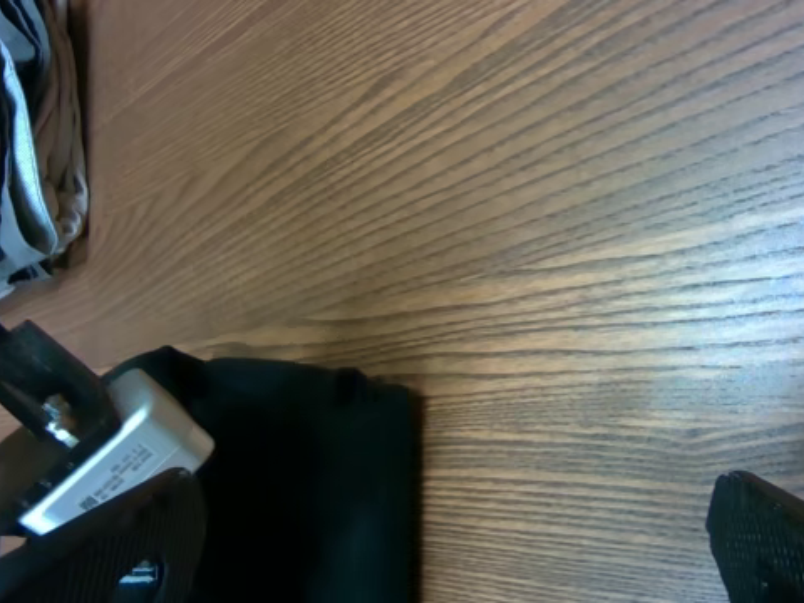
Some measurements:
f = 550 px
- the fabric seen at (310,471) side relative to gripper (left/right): left
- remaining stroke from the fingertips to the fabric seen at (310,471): 0.127 m
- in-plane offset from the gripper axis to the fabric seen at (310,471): 0.069 m left / 0.109 m down
